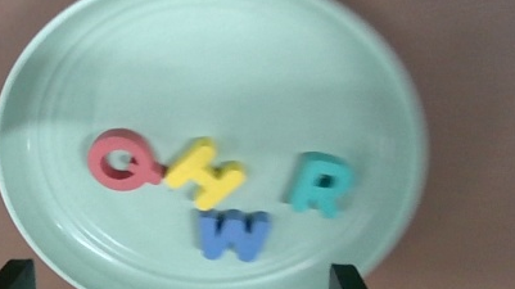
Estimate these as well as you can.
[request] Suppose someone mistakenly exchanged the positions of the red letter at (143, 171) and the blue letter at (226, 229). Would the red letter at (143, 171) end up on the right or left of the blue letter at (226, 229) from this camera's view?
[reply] Right
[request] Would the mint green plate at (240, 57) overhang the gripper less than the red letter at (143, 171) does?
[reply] No
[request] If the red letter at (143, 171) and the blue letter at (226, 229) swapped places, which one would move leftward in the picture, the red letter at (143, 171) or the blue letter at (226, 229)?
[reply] The blue letter
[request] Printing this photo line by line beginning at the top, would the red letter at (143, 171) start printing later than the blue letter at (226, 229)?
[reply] No
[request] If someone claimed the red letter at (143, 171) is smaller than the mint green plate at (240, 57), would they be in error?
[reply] No
